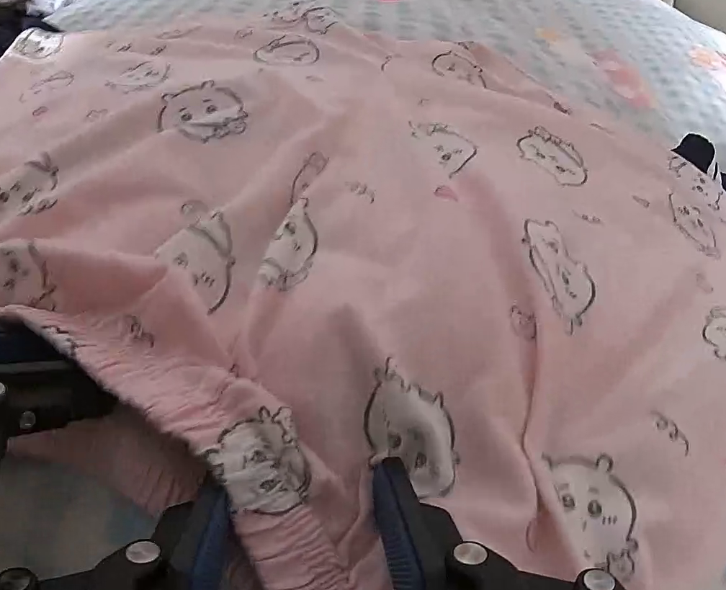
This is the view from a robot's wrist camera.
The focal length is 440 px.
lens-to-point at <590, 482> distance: 106 millimeters
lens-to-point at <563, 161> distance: 207 millimeters
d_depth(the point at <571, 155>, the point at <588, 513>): 113 millimeters
